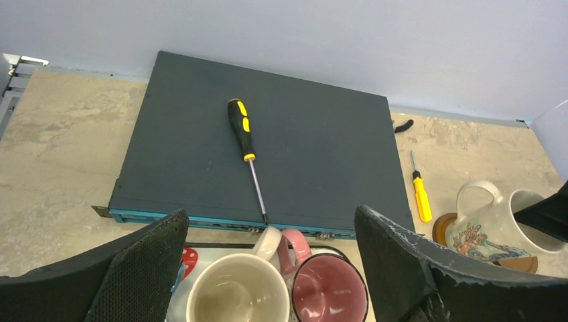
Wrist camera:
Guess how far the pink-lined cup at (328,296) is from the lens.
34.9 cm
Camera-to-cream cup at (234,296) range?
37.3 cm
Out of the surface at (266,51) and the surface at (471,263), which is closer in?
the surface at (471,263)
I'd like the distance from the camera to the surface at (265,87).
51.2 cm
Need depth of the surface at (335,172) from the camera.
47.0 cm
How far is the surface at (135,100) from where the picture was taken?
48.2 cm
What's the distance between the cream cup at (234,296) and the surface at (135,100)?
35.4 cm
